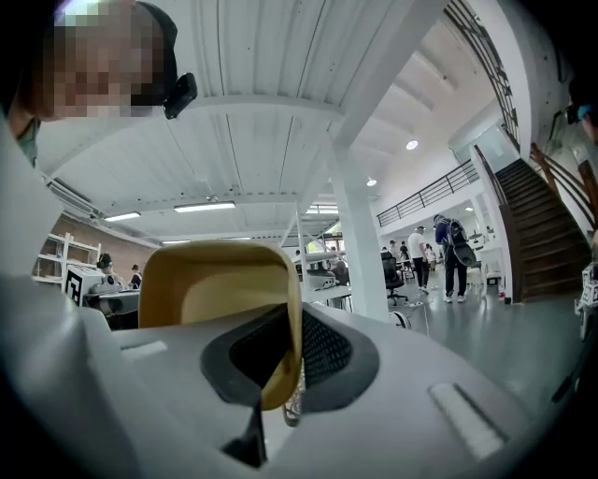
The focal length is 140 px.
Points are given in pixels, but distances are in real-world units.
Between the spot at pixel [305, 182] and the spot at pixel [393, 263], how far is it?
2.84 m.
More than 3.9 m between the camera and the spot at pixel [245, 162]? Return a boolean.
False
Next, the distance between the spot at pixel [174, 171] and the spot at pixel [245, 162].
1.23 m.
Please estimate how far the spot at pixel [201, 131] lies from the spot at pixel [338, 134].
1.63 m.
